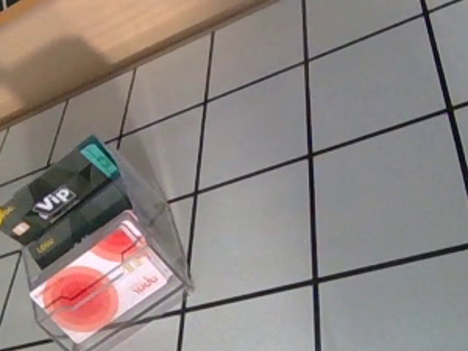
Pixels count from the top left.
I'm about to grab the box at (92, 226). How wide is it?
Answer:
12.2 centimeters.
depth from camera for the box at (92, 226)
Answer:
45.0 centimeters.
